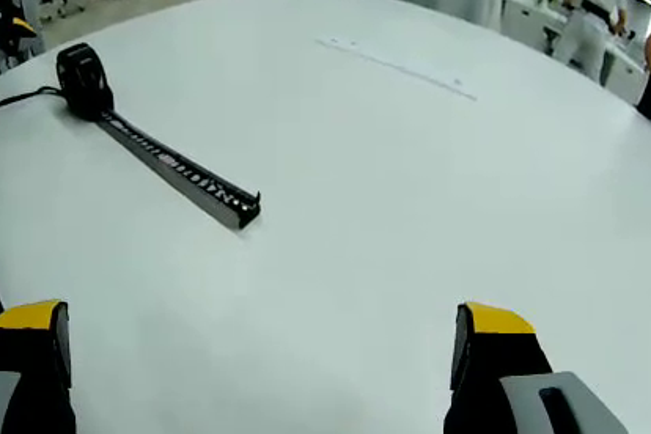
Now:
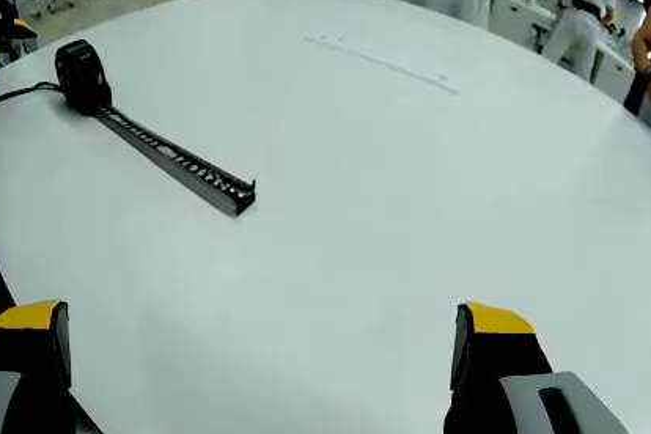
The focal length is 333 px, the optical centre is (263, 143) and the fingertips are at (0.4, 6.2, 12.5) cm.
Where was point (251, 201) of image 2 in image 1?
[255, 214]
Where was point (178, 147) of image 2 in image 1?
[180, 155]
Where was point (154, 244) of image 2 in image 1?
[153, 257]
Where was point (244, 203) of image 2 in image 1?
[248, 216]
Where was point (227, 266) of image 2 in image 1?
[228, 282]
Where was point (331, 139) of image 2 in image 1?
[340, 146]
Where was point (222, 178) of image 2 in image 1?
[225, 189]
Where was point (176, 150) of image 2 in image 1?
[178, 158]
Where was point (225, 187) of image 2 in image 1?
[228, 199]
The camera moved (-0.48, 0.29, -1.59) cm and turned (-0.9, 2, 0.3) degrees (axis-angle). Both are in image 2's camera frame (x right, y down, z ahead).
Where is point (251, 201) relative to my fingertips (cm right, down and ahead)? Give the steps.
In image 1: (255, 214)
Lens distortion: small
Without the rotation = (255, 214) rotated by (0.9, -2, -0.3) degrees = (244, 209)
Parallax in y = 209 - 201 = 8 px, too small to triangulate
Depth by eye ~ 27.5 cm
Right of the camera = (x - centre x) * depth / focal length = (251 - 263) * 27.5 / 333 = -1.0 cm
Down from the camera = (y - centre y) * depth / focal length = (201 - 143) * 27.5 / 333 = 4.8 cm
Offset = (right, down, depth) - fingertips = (-1.0, 4.8, 27.5) - (0.4, 6.2, 12.5) = (-1.4, -1.4, 15.0) cm
Is that point where the fingertips would close? no
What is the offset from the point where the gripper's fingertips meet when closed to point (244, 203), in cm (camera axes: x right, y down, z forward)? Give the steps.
In image 1: (248, 216)
Lens distortion: small
Without the rotation = (248, 216) rotated by (0.9, -2, -0.3) degrees = (237, 211)
Parallax in y = 211 - 203 = 8 px, too small to triangulate
Depth by eye ~ 26.9 cm
Right of the camera = (x - centre x) * depth / focal length = (244 - 263) * 26.9 / 333 = -1.5 cm
Down from the camera = (y - centre y) * depth / focal length = (203 - 143) * 26.9 / 333 = 4.8 cm
Offset = (right, down, depth) - fingertips = (-1.5, 4.8, 26.9) - (0.4, 6.2, 12.5) = (-1.9, -1.4, 14.4) cm
Is that point where the fingertips would close? no
